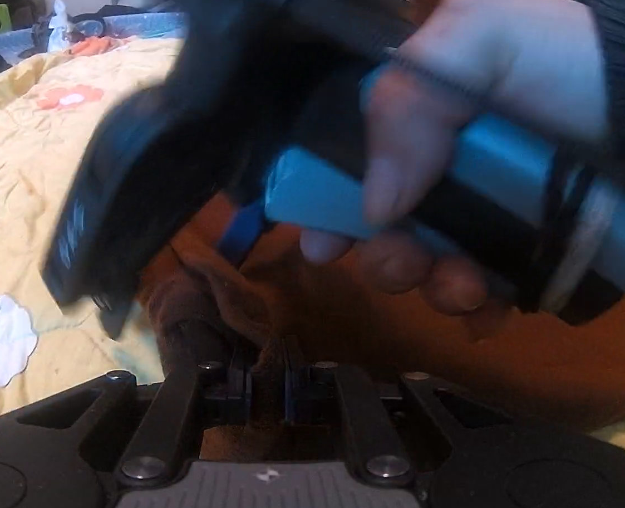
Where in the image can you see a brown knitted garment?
[523, 365]

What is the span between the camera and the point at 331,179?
124 mm

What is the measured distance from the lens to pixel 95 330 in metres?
0.204

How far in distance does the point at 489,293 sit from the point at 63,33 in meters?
0.878

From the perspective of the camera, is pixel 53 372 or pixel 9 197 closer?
pixel 53 372

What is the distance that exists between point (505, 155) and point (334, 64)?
0.053 metres

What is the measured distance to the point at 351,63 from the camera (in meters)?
0.107

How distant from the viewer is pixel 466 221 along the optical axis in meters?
0.110

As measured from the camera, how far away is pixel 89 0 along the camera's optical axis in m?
2.030

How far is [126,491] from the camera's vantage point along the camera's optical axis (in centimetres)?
5.2

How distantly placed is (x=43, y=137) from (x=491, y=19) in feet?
1.431

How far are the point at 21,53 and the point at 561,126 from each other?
119.9cm

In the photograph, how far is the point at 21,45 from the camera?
813mm

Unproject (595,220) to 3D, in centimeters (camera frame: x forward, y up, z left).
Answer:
(8.5, 0.8, -7.0)

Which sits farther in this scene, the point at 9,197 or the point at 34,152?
the point at 34,152

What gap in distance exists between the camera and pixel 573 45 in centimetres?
8.0

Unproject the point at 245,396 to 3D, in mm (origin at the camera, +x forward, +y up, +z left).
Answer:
(97, -35, 16)

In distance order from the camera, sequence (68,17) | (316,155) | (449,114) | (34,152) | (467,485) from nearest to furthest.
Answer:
(467,485)
(449,114)
(316,155)
(34,152)
(68,17)
